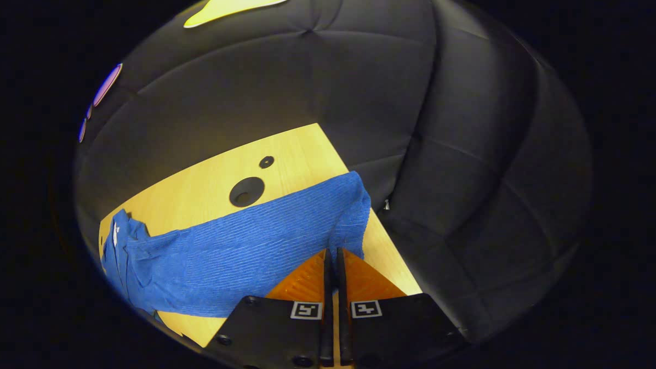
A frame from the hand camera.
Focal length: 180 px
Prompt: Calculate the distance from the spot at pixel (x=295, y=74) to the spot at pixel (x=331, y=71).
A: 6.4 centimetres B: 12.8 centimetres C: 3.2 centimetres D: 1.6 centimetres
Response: A

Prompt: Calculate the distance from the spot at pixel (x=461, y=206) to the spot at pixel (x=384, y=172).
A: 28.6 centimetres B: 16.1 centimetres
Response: A

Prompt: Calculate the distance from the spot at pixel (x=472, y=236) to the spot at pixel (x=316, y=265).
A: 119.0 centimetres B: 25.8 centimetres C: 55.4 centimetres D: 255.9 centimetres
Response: C

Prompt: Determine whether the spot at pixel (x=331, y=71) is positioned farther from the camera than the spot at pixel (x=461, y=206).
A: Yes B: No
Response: B

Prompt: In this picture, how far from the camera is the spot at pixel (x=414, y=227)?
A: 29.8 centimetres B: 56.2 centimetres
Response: B

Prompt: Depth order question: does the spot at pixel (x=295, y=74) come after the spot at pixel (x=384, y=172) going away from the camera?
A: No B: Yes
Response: A

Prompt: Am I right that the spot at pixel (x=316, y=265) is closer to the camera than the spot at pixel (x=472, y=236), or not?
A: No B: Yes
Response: B

